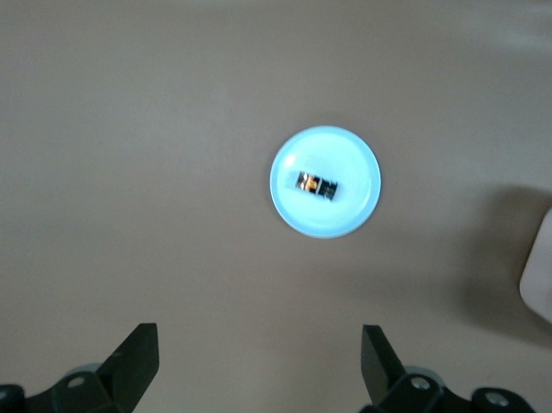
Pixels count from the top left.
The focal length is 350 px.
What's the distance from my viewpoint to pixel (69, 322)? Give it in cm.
67 centimetres.
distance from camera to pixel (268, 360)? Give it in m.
0.64 metres.
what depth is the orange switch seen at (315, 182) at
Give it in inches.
23 inches.
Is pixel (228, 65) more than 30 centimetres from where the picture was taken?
Yep.
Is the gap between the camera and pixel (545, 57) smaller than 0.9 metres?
Yep.
